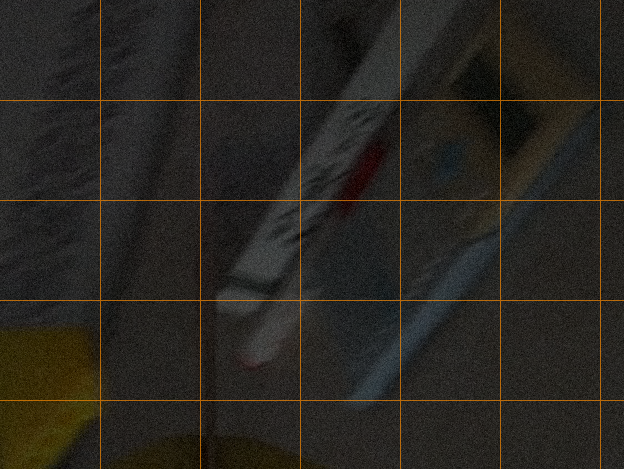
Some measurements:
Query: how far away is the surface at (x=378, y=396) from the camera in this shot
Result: About 38.2 centimetres
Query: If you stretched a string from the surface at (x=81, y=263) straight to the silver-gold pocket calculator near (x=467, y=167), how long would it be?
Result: About 51.7 centimetres
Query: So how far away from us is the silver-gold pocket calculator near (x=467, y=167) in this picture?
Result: About 34.8 centimetres
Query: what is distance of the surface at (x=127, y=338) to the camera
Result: About 70.9 centimetres
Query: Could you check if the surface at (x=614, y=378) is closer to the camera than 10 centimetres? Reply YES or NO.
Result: NO
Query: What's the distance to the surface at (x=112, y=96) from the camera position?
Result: About 77.8 centimetres
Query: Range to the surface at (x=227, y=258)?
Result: About 46.8 centimetres
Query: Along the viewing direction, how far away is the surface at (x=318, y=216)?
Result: About 44.4 centimetres
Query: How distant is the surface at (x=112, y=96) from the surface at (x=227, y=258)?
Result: About 36.6 centimetres
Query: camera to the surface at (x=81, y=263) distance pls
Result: About 78.6 centimetres
